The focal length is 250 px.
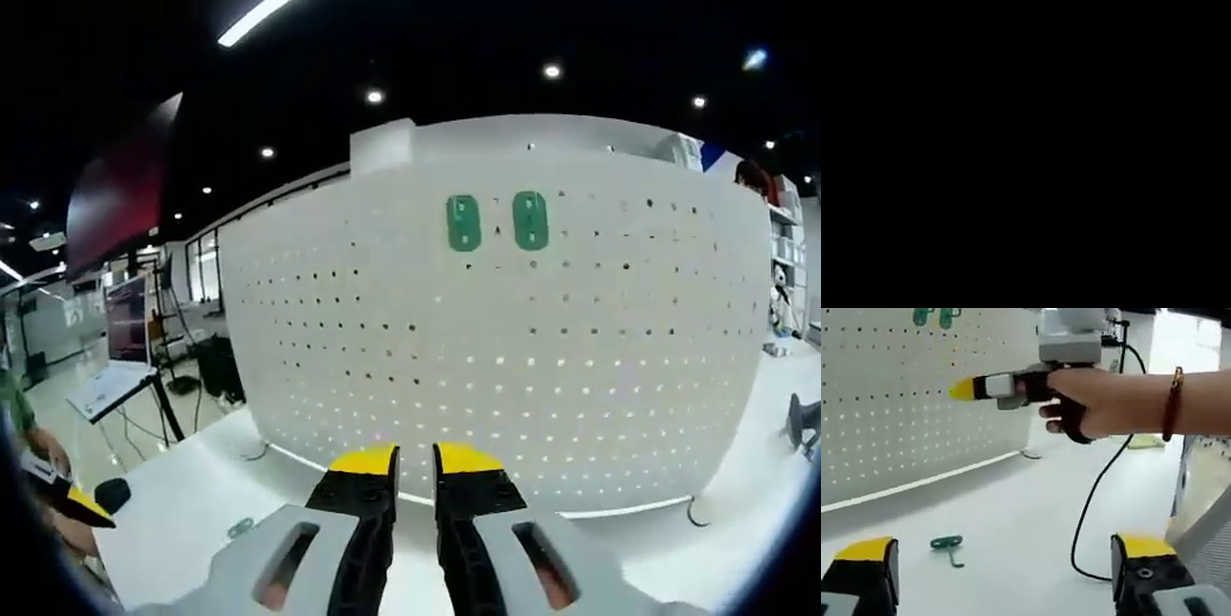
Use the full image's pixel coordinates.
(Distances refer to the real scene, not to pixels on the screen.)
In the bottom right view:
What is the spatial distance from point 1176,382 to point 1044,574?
26.7 cm

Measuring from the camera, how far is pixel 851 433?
0.312 metres

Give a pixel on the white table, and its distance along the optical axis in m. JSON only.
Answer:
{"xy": [995, 606], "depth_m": 0.249}

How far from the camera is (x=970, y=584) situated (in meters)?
0.273

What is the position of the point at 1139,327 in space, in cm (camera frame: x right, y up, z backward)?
(259.6, 279.8, -453.3)

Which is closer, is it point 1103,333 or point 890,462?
point 1103,333

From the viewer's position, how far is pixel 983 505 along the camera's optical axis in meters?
0.432

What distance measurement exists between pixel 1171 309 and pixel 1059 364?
587.5 cm

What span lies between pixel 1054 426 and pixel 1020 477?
28.3cm

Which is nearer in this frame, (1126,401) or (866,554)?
(866,554)

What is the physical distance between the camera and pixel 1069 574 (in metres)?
0.311

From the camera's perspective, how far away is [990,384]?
0.828 feet

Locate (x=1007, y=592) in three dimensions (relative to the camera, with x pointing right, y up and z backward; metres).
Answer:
(-0.019, -0.157, -0.271)

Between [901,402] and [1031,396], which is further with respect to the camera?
[901,402]

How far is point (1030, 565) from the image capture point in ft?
1.048

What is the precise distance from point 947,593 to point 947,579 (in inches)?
0.88

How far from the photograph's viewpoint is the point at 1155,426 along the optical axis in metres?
0.206

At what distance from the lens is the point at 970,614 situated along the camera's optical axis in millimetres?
233
